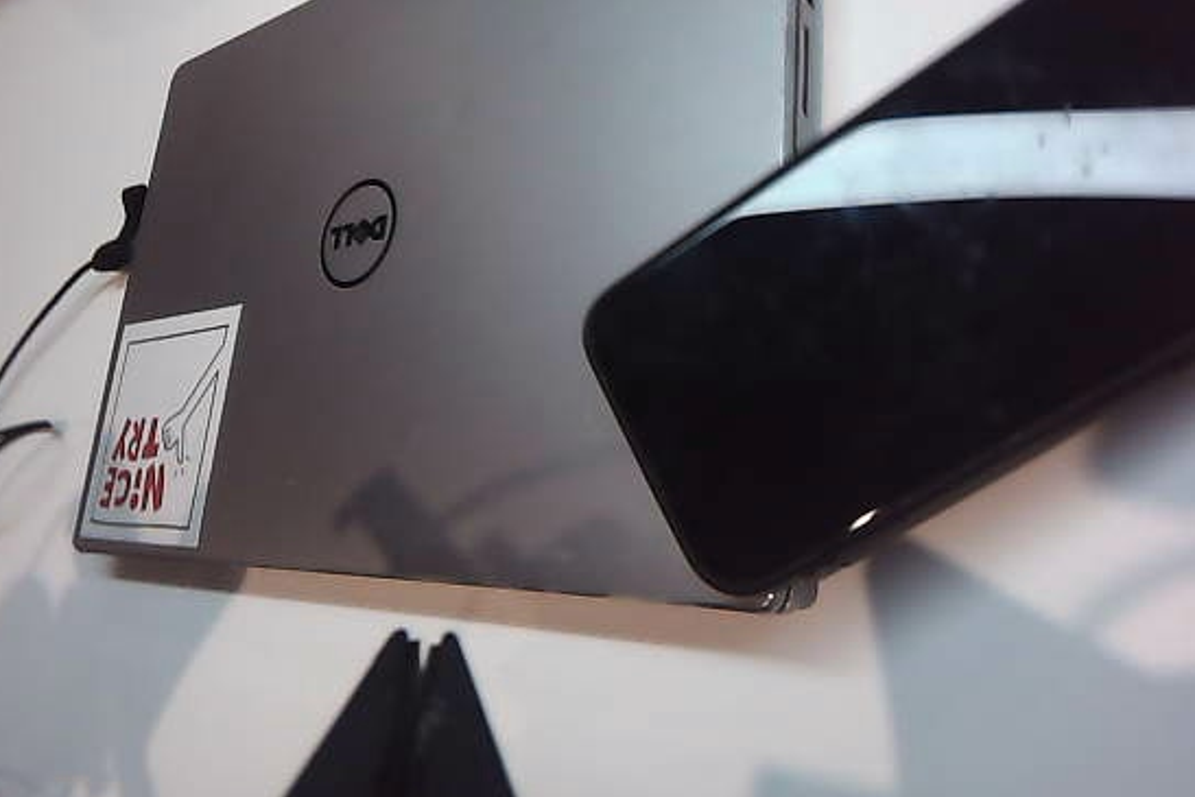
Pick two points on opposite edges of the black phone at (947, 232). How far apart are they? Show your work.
True size ≈ 8.0 cm
Endpoints: (866, 112), (1077, 423)
Size in pixels = √((1077 - 866)² + (423 - 112)²) = 376 px
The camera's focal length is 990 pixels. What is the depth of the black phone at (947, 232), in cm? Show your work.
Distance = focal length × true size / size in pixels = 990 × 8.0 / 376 = 21.1 cm
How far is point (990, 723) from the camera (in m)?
0.193
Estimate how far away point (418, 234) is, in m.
0.325
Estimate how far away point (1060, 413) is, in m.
0.185
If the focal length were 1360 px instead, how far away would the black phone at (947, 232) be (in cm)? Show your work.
Distance = focal length × true size / size in pixels = 1360 × 8.0 / 376 = 28.9 cm
